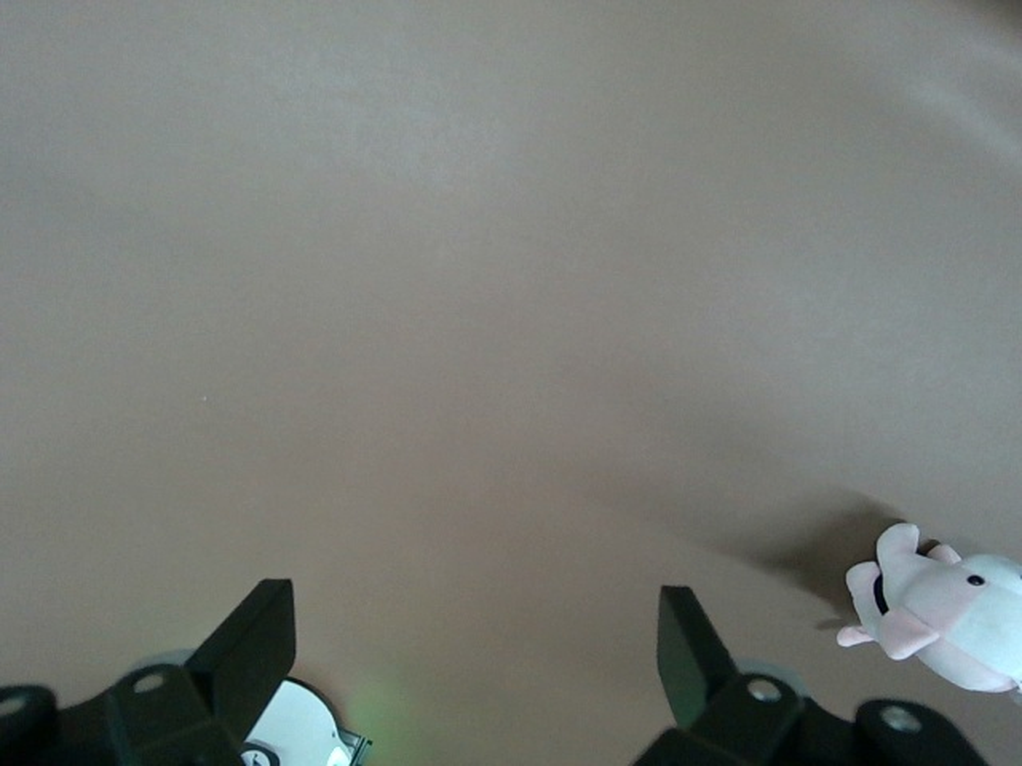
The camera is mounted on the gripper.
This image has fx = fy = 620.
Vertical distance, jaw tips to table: 458 mm
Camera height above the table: 604 mm
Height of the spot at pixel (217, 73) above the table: 0 mm
